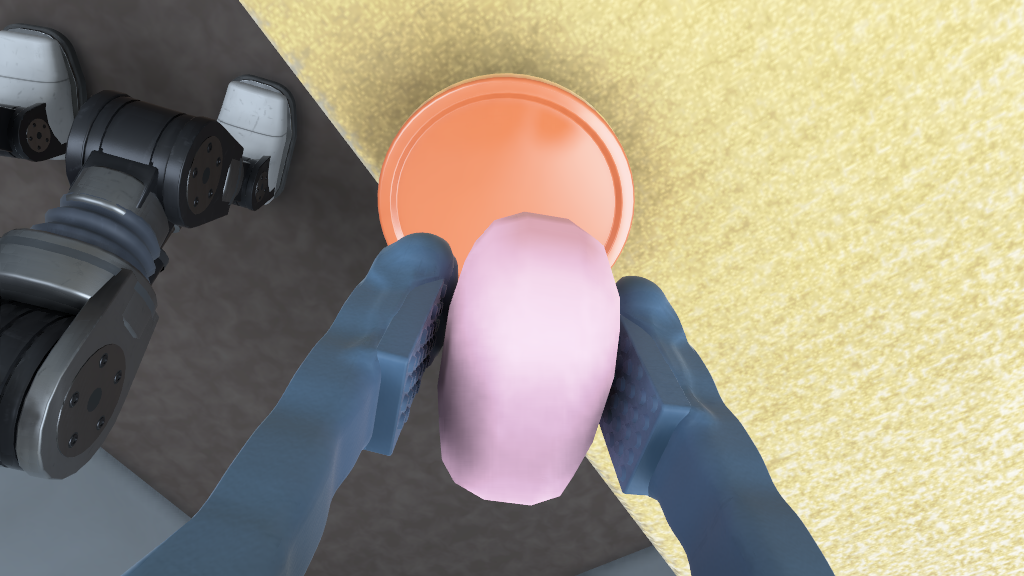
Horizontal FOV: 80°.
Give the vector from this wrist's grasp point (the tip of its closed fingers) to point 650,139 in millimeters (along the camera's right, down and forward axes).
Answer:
(60, -72, 133)

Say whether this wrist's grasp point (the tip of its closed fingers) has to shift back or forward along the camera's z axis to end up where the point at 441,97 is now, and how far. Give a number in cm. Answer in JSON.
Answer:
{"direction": "forward", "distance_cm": 7.1}

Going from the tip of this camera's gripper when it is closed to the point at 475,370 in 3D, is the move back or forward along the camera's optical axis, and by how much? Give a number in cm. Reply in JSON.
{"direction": "back", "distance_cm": 4.1}

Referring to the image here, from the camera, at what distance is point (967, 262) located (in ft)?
0.978

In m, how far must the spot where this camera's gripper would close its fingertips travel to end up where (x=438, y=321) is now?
0.020

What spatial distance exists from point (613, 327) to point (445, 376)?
0.100 feet

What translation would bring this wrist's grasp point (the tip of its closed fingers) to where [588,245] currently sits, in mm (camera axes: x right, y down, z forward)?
(11, -13, -33)

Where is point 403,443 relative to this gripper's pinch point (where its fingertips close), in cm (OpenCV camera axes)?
(-24.1, 33.7, 120.2)

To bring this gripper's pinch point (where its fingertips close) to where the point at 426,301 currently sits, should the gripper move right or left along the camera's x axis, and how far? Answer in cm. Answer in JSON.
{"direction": "left", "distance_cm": 1.7}

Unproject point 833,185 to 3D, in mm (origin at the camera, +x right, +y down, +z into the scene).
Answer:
(148, -47, 279)

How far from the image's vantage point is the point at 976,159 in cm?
27.3

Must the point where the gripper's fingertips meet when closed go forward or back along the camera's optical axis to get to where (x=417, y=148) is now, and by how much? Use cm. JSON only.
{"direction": "forward", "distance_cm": 8.2}

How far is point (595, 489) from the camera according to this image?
4.615 feet

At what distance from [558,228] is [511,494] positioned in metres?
0.047

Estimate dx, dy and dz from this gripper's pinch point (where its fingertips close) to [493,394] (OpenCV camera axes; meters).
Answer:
(-0.005, 0.011, -0.041)

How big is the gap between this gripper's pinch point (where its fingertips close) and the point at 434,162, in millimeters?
103

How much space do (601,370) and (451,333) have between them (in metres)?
0.026

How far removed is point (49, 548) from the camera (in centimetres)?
115.8

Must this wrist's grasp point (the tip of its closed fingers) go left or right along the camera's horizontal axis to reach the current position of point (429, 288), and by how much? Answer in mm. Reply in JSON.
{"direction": "left", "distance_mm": 17}

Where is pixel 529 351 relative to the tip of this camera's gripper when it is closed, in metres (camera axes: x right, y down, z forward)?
(0.001, 0.004, -0.044)
